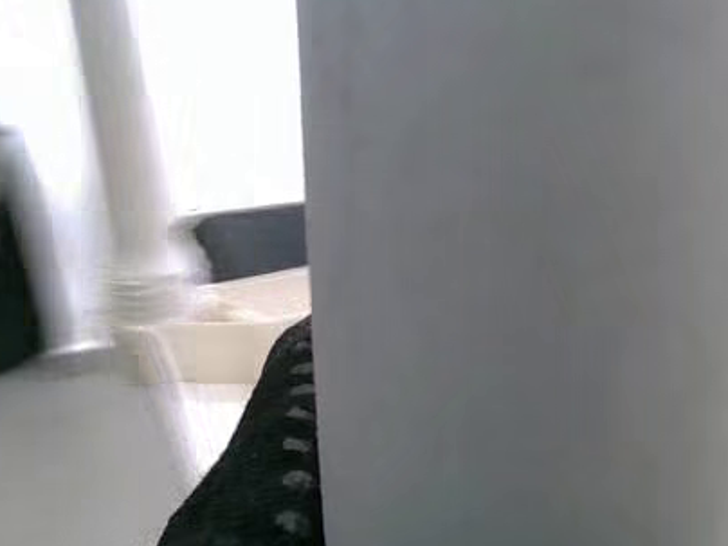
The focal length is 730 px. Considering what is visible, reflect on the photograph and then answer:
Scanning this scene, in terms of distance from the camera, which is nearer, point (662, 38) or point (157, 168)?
point (662, 38)

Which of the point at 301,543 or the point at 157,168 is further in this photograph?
the point at 157,168

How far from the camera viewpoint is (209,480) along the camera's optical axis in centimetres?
6.5

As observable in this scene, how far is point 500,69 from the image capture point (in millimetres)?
50

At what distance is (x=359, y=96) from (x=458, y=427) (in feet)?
0.086

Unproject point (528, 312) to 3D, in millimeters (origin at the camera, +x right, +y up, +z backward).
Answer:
(12, -3, -53)

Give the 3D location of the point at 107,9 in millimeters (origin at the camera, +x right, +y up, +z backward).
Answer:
(-125, 129, -372)

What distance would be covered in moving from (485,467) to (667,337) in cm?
1.7

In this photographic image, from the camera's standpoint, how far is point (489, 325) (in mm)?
54

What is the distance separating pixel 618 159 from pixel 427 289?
0.017 meters

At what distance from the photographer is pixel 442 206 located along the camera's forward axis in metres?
0.054

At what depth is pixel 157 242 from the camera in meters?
0.413

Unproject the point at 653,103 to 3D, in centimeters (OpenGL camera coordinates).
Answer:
(2.0, 1.2, -4.9)

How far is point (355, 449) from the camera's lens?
0.182 ft

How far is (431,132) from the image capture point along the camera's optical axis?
5.3 cm

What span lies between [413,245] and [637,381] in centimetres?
2.0

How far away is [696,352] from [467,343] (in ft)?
0.059

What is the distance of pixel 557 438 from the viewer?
0.176 feet

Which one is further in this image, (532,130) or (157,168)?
(157,168)

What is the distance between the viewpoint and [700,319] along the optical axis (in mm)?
54
